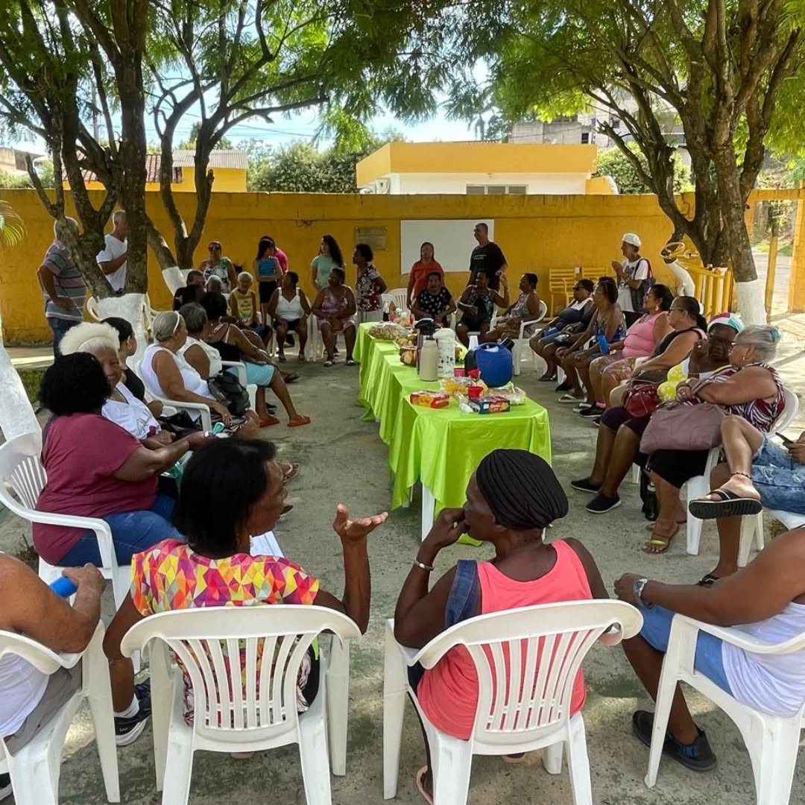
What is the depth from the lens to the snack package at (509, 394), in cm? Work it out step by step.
Opposite edges: (493, 388), (524, 403)
True span across the view ≈ 19.2 cm
Span in pixels = √((524 − 493)² + (403 − 388)²) = 34 px
Focal length ≈ 710 px
Distance from the camera = focal length × true span ÷ span in pixels = 710 × 19.2 ÷ 34 = 400.9 cm
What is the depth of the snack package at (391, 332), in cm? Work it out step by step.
Opposite edges: (367, 325), (409, 334)
True span across the view ≈ 37.7 cm
Span in pixels = √((409 − 367)² + (334 − 325)²) = 43 px
Distance from the camera = focal length × true span ÷ span in pixels = 710 × 37.7 ÷ 43 = 622.5 cm
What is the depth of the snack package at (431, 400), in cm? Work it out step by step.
Opposite edges: (408, 397), (449, 402)
True span across the view ≈ 22.7 cm
Span in pixels = √((449 − 408)² + (402 − 397)²) = 41 px
Distance from the camera = focal length × true span ÷ span in pixels = 710 × 22.7 ÷ 41 = 393.1 cm
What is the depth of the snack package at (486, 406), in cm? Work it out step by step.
Opposite edges: (468, 406), (510, 402)
True span across the view ≈ 21.9 cm
Span in pixels = √((510 − 468)² + (406 − 402)²) = 42 px
Distance from the camera = focal length × true span ÷ span in pixels = 710 × 21.9 ÷ 42 = 370.2 cm
